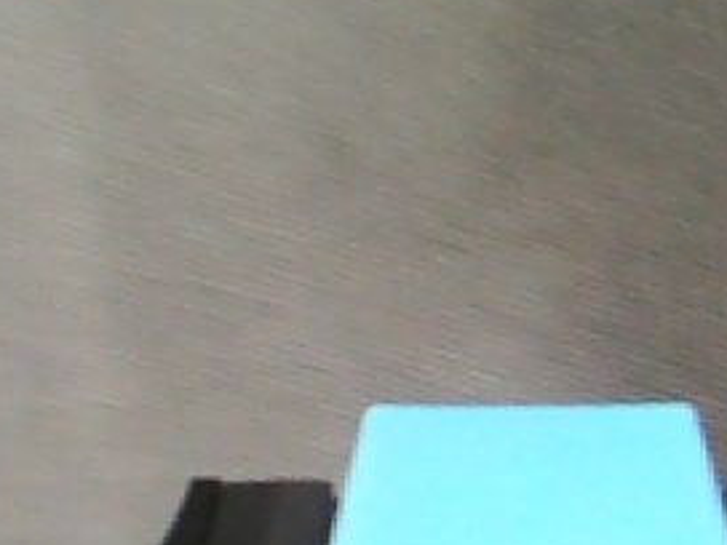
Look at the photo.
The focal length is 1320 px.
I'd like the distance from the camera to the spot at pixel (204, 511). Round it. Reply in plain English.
The estimated depth of the spot at pixel (204, 511) from the camera is 11cm.
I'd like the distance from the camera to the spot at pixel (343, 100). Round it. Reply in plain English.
The estimated depth of the spot at pixel (343, 100) from the camera is 20cm.
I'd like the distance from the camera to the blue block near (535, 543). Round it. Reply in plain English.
The estimated depth of the blue block near (535, 543) from the camera is 9cm.
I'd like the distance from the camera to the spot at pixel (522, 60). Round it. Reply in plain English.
The estimated depth of the spot at pixel (522, 60) from the camera is 19cm.
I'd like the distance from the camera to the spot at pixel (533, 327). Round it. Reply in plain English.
The estimated depth of the spot at pixel (533, 327) from the camera is 20cm.
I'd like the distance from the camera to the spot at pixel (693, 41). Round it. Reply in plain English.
The estimated depth of the spot at pixel (693, 41) from the camera is 19cm.
